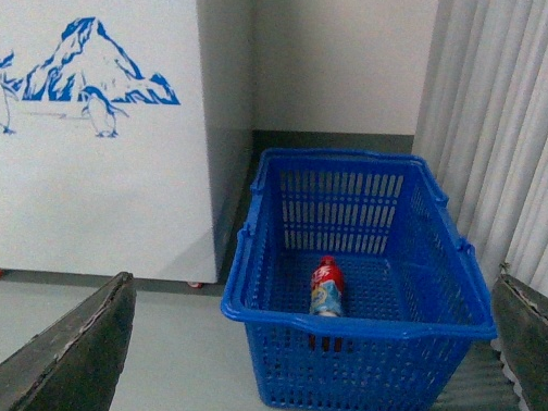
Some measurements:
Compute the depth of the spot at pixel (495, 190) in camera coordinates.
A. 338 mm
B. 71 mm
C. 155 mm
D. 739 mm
D
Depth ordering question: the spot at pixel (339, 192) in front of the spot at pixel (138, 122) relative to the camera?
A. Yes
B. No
B
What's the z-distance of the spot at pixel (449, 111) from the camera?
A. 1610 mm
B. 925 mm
B
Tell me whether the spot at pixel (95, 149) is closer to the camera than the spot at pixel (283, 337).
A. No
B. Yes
A
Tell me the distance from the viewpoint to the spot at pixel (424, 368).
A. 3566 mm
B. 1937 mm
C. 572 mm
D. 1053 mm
C
